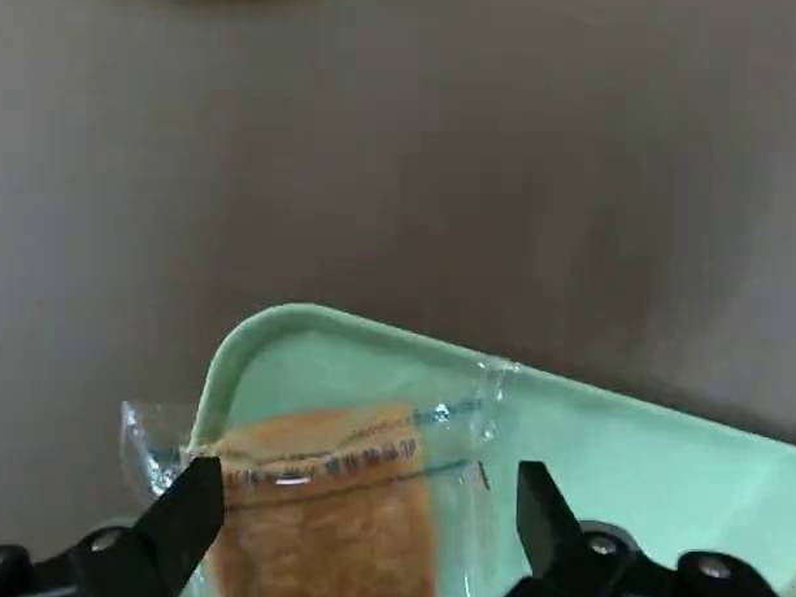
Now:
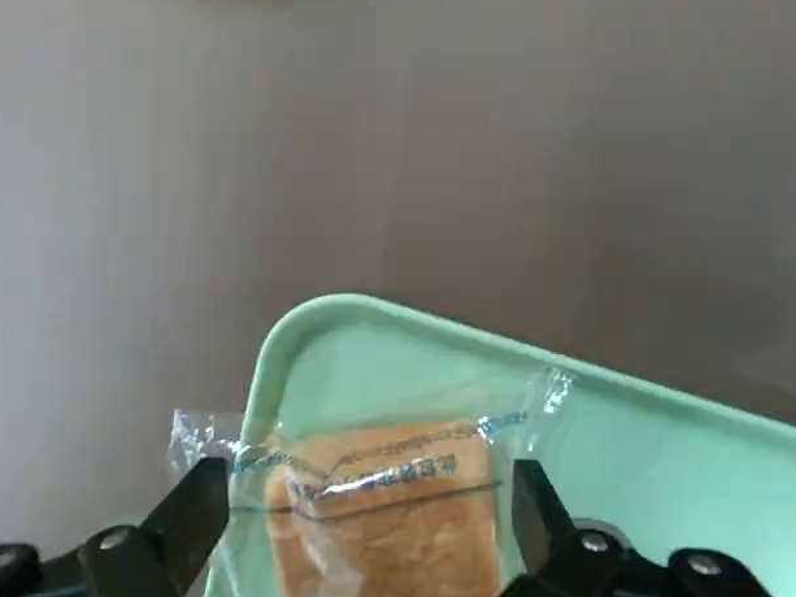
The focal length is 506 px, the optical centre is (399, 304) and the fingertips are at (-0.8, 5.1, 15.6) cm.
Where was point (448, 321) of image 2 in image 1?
[396, 327]
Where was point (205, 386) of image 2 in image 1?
[151, 384]
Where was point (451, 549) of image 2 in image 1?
[391, 531]
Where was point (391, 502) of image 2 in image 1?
[333, 489]
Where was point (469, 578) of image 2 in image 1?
[408, 557]
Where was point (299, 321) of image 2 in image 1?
[254, 327]
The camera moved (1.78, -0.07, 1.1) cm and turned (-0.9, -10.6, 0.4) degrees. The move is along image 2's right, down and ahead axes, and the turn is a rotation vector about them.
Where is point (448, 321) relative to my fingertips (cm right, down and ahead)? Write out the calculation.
Match in image 1: (396, 327)
Lens distortion: small
Corrected for the turn = (396, 327) rotated by (0.9, 10.6, -0.4) degrees = (491, 319)
Parallax in x = 491 − 448 = 43 px
Pixels from centre = 491 − 399 = 92 px
Depth = (focal length × move right − pixels from centre × move ahead) ÷ parallax = (506 × 1.78 − 92 × 1.1) ÷ 43 = (900.68 − 101.2) ÷ 43 = 799.48 ÷ 43 = 18.6 cm
Right of the camera = (x − centre x) × depth ÷ focal length = (448 − 399) × 18.6 ÷ 506 = 1.8 cm
Down from the camera = (y − centre y) × depth ÷ focal length = (321 − 304) × 18.6 ÷ 506 = 0.6 cm
Offset = (right, down, depth) − fingertips = (1.8, 0.6, 18.6) − (-0.8, 5.1, 15.6) = (2.6, -4.5, 3.0) cm
Between the fingers? no
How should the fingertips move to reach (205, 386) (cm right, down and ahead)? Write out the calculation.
Match in image 1: (151, 384)
Lens distortion: small
Corrected for the turn = (151, 384) rotated by (0.9, 10.6, -0.4) degrees = (259, 372)
Parallax in x = 259 − 205 = 54 px
Pixels from centre = 259 − 399 = -140 px
Depth = (focal length × move right − pixels from centre × move ahead) ÷ parallax = (506 × 1.78 − (-140) × 1.1) ÷ 54 = (900.68 − (-154)) ÷ 54 = 1054.68 ÷ 54 = 19.5 cm
Right of the camera = (x − centre x) × depth ÷ focal length = (205 − 399) × 19.5 ÷ 506 = -7.5 cm
Down from the camera = (y − centre y) × depth ÷ focal length = (386 − 304) × 19.5 ÷ 506 = 3.2 cm
Offset = (right, down, depth) − fingertips = (-7.5, 3.2, 19.5) − (-0.8, 5.1, 15.6) = (-6.7, -1.9, 3.9) cm
Between the fingers? no
